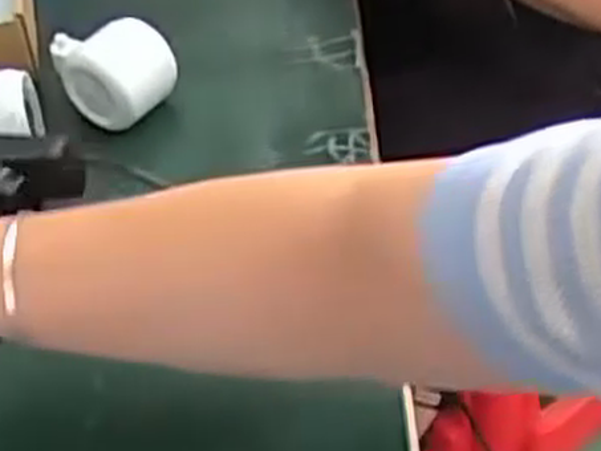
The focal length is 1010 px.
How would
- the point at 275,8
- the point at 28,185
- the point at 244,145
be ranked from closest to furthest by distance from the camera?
the point at 28,185 → the point at 244,145 → the point at 275,8

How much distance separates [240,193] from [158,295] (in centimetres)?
5.4

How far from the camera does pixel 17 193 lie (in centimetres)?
45.1

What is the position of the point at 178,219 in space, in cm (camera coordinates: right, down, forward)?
(-5.0, -0.3, 41.2)

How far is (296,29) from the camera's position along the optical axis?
2.372ft

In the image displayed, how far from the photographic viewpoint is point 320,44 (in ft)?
2.316

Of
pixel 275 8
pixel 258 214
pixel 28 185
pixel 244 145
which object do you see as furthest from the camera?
pixel 275 8

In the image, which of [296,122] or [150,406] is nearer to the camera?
[150,406]

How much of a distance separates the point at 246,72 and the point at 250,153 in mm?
59

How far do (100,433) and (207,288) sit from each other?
127 mm

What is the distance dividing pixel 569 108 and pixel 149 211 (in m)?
0.599

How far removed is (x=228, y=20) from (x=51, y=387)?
0.336 m

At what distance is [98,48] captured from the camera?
63.6cm

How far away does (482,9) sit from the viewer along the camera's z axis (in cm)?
84.6

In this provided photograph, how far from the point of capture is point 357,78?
67.9cm

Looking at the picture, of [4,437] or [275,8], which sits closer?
[4,437]

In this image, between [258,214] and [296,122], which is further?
[296,122]

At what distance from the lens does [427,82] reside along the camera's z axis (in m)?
0.894

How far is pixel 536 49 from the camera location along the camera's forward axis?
2.879ft

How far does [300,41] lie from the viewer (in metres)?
0.711

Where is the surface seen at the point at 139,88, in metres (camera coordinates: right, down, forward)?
(-0.103, -0.088, 0.645)

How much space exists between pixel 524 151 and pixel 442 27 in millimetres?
531

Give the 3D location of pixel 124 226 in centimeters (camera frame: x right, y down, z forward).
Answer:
(-7.3, 0.0, 42.2)
